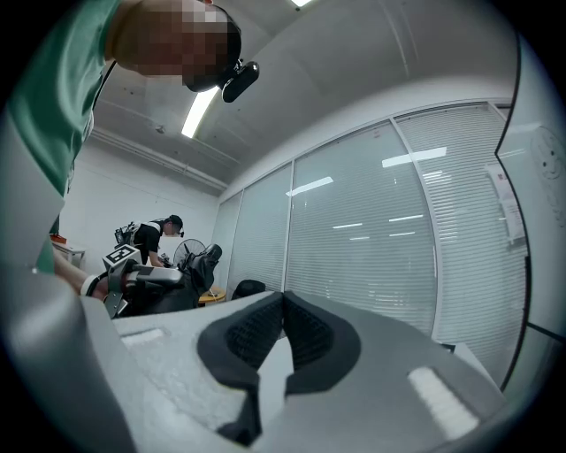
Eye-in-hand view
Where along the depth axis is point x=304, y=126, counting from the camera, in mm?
~1634 mm
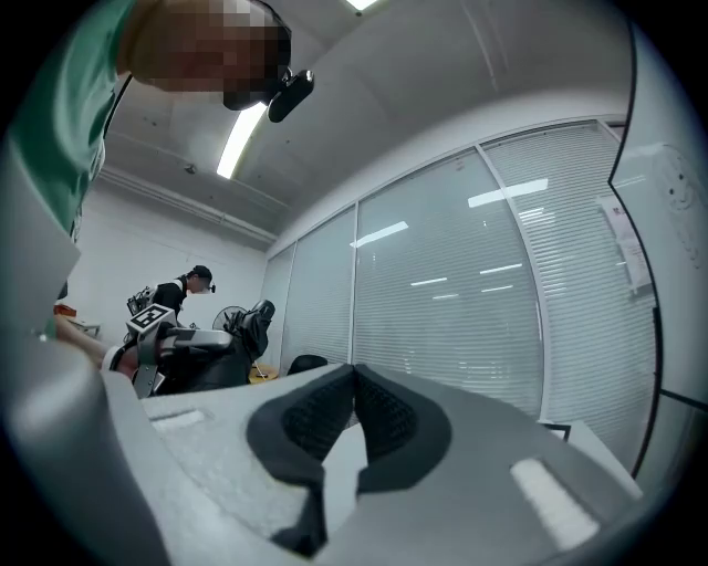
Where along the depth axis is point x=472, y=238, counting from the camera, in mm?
~802 mm
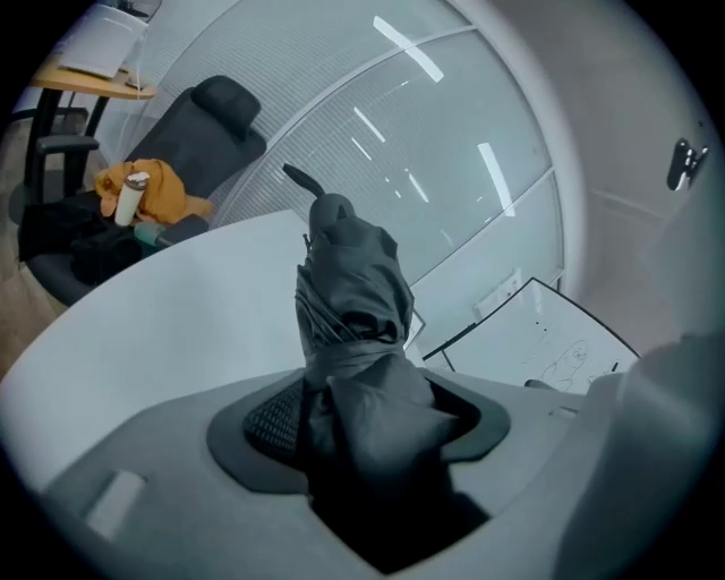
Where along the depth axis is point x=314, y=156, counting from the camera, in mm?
~690 mm
